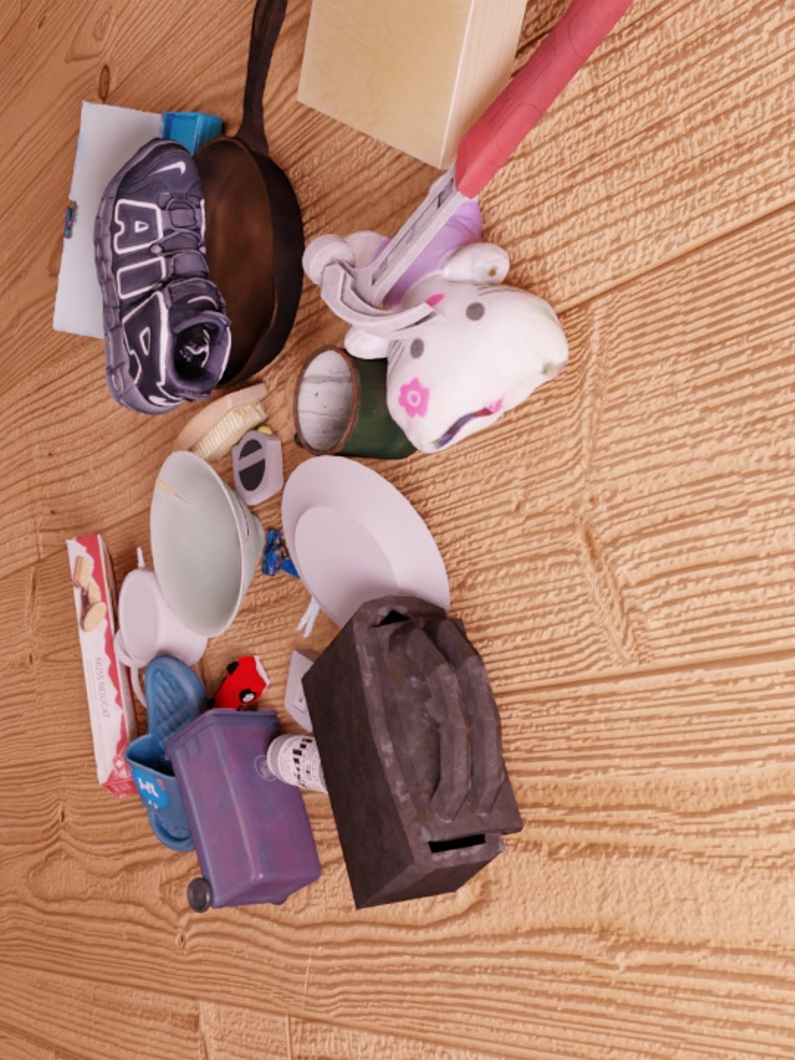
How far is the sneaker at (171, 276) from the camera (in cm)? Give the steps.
Edge pixels: (147, 141), (173, 409)
Actual size across the view: about 24.1 cm
Apparent size = sqrt((173 - 147)^2 + (409 - 141)^2) = 269 px
Focal length: about 1350 px
Depth = focal length * actual size / apparent size = 1350 * 24.1 / 269 = 120.9 cm
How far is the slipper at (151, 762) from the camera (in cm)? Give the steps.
Edge pixels: (179, 659), (160, 843)
Actual size across the view: about 17.7 cm
Apparent size = sqrt((179 - 160)^2 + (843 - 659)^2) = 185 px
Depth = focal length * actual size / apparent size = 1350 * 17.7 / 185 = 129.2 cm
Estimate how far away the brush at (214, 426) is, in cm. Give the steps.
Edge pixels: (183, 451), (263, 382)
Actual size across the view: about 10.0 cm
Apparent size = sqrt((263 - 183)^2 + (451 - 382)^2) = 106 px
Depth = focal length * actual size / apparent size = 1350 * 10.0 / 106 = 127.4 cm
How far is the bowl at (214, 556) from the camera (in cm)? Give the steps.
Edge pixels: (204, 459), (204, 637)
Actual size across the view: about 16.3 cm
Apparent size = 637 - 459 = 178 px
Depth = focal length * actual size / apparent size = 1350 * 16.3 / 178 = 123.6 cm
